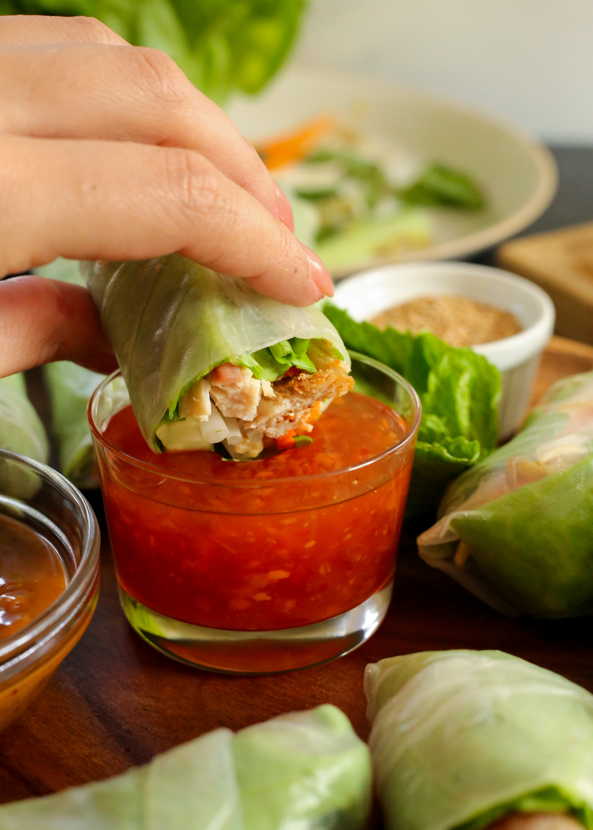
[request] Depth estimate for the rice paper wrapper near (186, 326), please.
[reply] approx. 27.4 centimeters
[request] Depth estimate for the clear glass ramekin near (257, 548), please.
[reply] approx. 28.0 centimeters
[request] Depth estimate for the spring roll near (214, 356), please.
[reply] approx. 26.7 centimeters
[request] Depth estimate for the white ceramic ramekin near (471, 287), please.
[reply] approx. 44.0 centimeters
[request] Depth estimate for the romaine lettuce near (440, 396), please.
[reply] approx. 34.6 centimeters
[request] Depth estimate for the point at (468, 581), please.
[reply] approx. 31.8 centimeters
